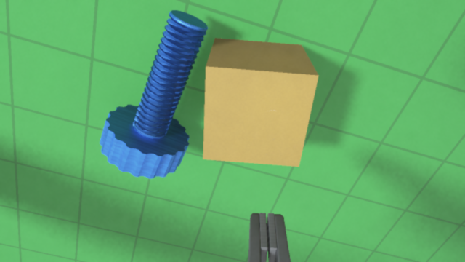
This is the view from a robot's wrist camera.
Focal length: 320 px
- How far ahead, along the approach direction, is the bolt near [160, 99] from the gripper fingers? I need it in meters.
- around 0.066 m
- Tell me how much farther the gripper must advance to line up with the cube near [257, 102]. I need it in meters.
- around 0.050 m
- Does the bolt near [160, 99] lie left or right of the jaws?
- left
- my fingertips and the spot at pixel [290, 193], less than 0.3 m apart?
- yep
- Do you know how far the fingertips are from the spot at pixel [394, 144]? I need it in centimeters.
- around 13.7 cm
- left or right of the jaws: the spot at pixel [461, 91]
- right
